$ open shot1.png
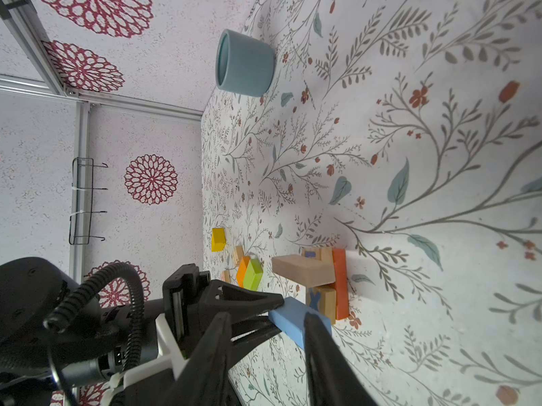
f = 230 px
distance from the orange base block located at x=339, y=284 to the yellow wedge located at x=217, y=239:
0.394 m.
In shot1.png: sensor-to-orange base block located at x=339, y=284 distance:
0.217 m.
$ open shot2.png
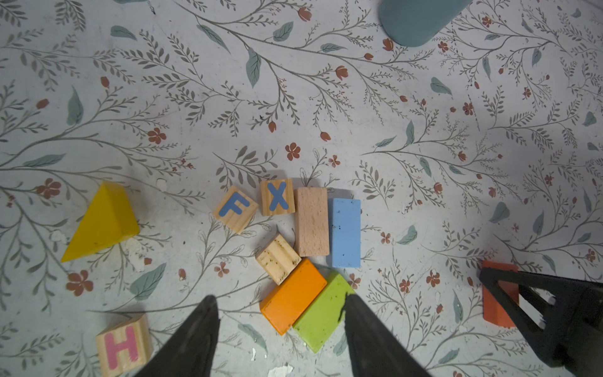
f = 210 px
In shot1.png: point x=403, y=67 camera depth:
0.171 m.
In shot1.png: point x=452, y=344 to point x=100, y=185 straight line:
0.897 m.
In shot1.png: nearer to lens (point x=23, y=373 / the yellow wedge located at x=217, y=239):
Point x=23, y=373.
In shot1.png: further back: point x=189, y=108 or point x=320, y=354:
Point x=189, y=108.
